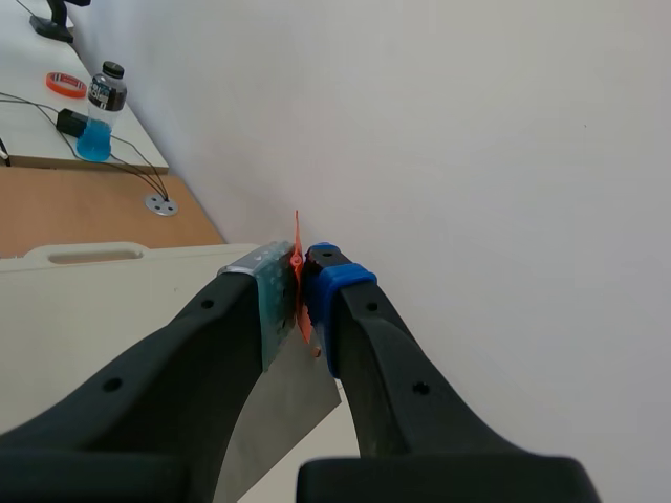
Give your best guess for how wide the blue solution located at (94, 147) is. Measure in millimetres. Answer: Around 68 millimetres
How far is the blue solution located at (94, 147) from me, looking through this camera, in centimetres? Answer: Around 92 centimetres
